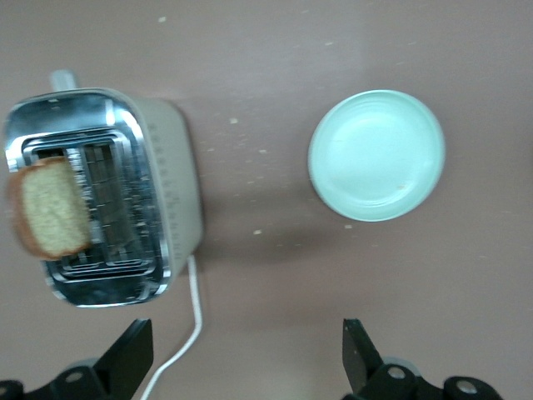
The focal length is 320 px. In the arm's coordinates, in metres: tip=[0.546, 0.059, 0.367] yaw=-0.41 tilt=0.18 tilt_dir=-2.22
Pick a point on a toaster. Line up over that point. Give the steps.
Toaster: at (171, 200)
Where the gripper would land: (272, 182)
Gap right in the image ≈ -0.115 m
Gap up in the image ≈ 0.009 m (as if seen from straight overhead; perspective puts the point's pixel below the landing spot)
Image right, in the arm's axes = (cos(yaw), sin(yaw)) = (cos(-0.41), sin(-0.41)) = (0.917, -0.399)
Image up, in the arm's axes = (-sin(yaw), cos(yaw)) = (0.399, 0.917)
Move = gap right × image right + gap up × image up = -0.115 × (0.917, -0.399) + 0.009 × (0.399, 0.917) = (-0.102, 0.054) m
New position = tip + move = (0.546, 0.059) + (-0.102, 0.054) = (0.444, 0.113) m
Length of the move = √((-0.102)² + 0.054²) = 0.115 m
Lined up already (within 0.02 m)? 0.115 ≥ 0.02, so no
